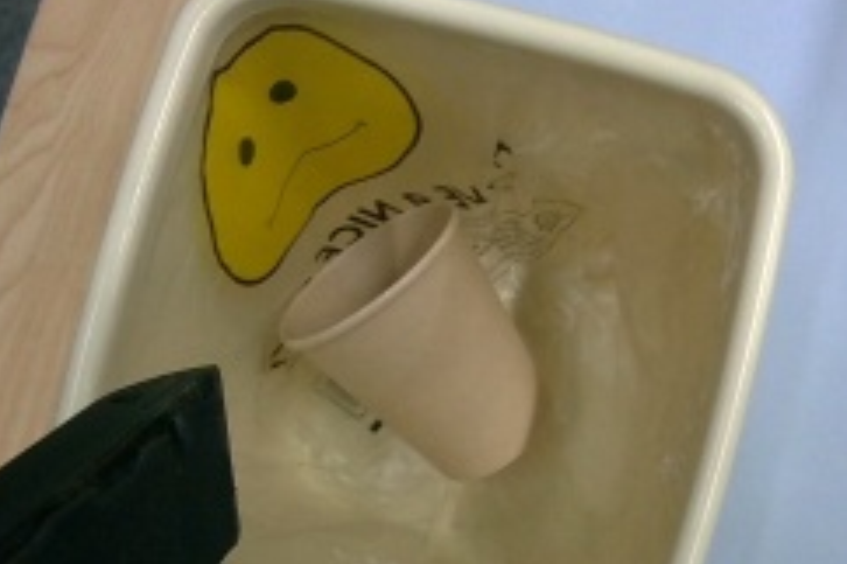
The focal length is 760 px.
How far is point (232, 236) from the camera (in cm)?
22.6
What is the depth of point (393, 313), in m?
0.24
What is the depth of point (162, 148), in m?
0.18
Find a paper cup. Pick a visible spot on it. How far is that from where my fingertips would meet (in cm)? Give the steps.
Where the fingertips would meet: pixel (600, 422), depth: about 11.4 cm
Paper cup: pixel (414, 362), depth: about 24.8 cm
Ahead = object depth - fingertip depth = 24.8 - 11.4 = 13.4 cm
Right of the fingertips: about -4.9 cm
Down from the fingertips: about -1.1 cm
Straight-line distance = sqrt(ahead^2 + right^2 + down^2) = sqrt(13.4^2 + (-4.9)^2 + (-1.1)^2) = 14.3 cm
